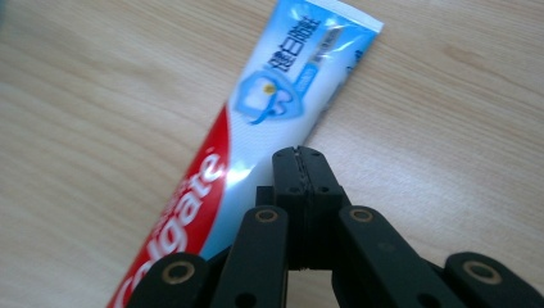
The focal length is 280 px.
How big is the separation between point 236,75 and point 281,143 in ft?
0.192

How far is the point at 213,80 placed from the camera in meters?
0.160

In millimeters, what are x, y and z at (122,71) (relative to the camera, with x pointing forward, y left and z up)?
(165, 89, 49)

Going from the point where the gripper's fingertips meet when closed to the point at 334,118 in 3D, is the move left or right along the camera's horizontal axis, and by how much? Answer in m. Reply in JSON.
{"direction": "right", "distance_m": 0.025}

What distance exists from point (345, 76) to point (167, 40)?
0.353 ft

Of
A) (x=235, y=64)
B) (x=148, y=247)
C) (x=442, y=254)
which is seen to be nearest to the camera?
(x=148, y=247)

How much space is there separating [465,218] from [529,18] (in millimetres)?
118

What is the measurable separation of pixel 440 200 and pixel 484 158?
0.032 meters

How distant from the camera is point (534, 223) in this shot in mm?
135

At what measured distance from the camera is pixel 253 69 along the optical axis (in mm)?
135

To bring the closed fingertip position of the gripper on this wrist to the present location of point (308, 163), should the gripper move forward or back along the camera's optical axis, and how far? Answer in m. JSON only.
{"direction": "back", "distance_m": 0.020}

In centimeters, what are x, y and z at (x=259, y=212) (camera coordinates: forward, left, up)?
(7.3, 0.3, -1.5)

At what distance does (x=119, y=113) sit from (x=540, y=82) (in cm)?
23.1

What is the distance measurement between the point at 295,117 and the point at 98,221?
118mm

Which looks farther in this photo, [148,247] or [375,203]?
[375,203]

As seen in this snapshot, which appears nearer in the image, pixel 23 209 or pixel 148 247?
pixel 148 247

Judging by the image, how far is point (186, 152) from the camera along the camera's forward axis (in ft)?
0.501

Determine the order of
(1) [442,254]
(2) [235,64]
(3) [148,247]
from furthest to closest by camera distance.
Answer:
(2) [235,64], (1) [442,254], (3) [148,247]

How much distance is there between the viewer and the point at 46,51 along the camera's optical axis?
0.561 ft

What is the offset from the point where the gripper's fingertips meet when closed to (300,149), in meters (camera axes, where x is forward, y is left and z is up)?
(0.014, -0.004, 0.008)

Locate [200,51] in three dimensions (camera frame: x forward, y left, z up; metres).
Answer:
(0.164, 0.042, 0.060)

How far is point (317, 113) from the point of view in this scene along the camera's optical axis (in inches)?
5.30

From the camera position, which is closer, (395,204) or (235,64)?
(395,204)

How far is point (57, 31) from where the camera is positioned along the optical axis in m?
0.173

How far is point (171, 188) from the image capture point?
149 mm

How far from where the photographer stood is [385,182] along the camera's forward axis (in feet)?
0.469

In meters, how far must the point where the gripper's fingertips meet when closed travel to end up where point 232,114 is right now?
0.038
